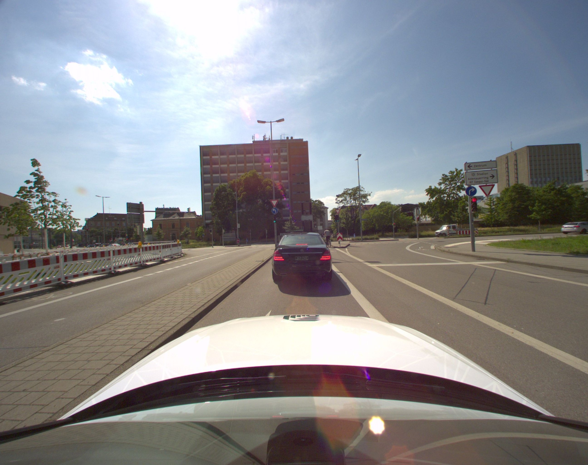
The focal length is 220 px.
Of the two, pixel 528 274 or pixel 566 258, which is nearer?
pixel 528 274

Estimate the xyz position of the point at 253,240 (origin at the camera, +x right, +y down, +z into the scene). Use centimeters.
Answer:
(-1245, 256, 6169)

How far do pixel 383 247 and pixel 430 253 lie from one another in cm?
568

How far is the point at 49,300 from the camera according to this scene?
19.3 feet

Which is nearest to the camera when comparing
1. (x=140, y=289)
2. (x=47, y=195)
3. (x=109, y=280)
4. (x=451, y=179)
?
(x=140, y=289)

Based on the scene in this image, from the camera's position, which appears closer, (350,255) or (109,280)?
(109,280)

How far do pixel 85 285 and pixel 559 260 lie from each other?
17.9 metres

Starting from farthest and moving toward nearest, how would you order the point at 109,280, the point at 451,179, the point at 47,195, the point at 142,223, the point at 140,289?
the point at 451,179
the point at 142,223
the point at 47,195
the point at 109,280
the point at 140,289

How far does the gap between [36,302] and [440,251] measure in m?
19.2

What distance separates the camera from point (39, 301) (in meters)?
5.85

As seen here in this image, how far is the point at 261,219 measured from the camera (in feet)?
197

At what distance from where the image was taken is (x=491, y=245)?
1486 cm

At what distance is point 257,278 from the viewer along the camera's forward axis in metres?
7.31

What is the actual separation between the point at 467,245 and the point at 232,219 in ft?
162

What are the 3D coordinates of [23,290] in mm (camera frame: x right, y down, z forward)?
(-8118, 1730, 6494)

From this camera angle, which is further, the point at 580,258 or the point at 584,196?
the point at 584,196

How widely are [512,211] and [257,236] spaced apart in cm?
6701

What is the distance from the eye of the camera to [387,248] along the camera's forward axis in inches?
698

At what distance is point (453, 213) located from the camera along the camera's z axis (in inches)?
1899

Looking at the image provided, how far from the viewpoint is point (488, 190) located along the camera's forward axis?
1267 centimetres

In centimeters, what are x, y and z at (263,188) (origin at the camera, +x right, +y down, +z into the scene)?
(-940, -1151, 6033)

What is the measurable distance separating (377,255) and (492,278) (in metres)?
7.33

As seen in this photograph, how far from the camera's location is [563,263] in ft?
26.9
